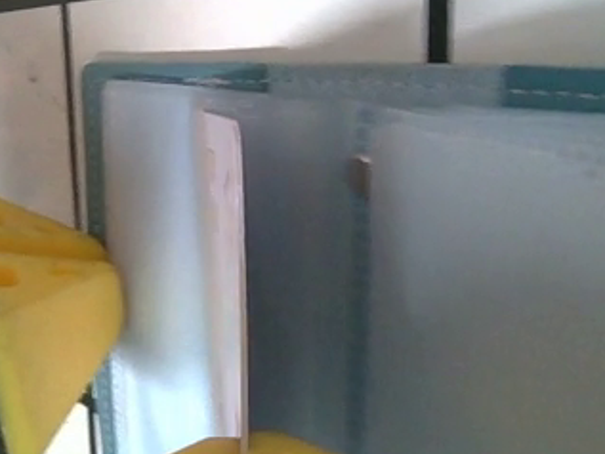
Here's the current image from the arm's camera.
Figure out whether the spot at pixel (x=23, y=268) or the card holder at (x=573, y=306) is nearer the camera. Tell me briefly.
Answer: It's the card holder at (x=573, y=306).
